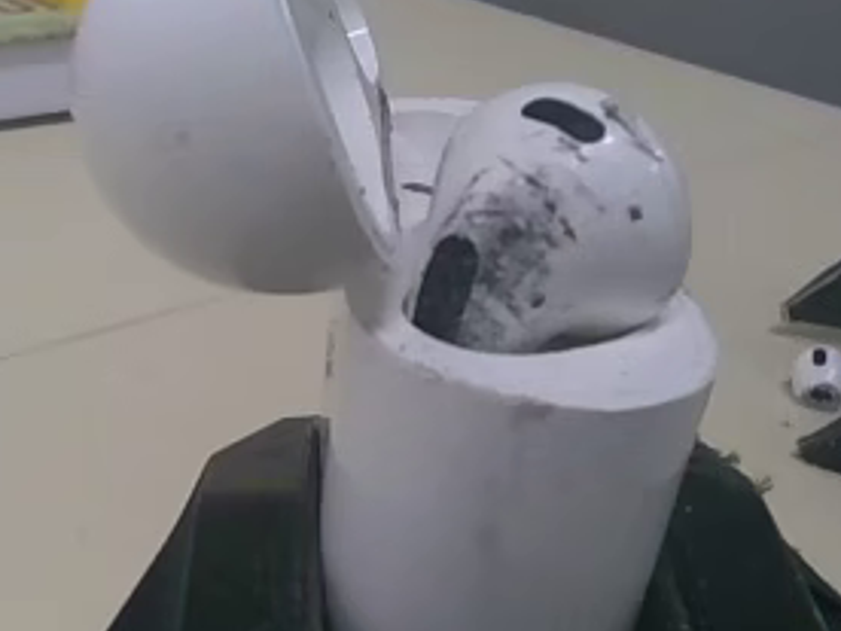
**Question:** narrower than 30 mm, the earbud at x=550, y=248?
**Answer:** yep

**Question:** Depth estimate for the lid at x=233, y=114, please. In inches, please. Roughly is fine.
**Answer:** ~2 in

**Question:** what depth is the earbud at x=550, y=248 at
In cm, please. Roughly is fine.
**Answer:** ~6 cm

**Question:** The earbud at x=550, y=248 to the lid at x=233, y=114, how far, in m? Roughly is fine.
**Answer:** ~0.02 m

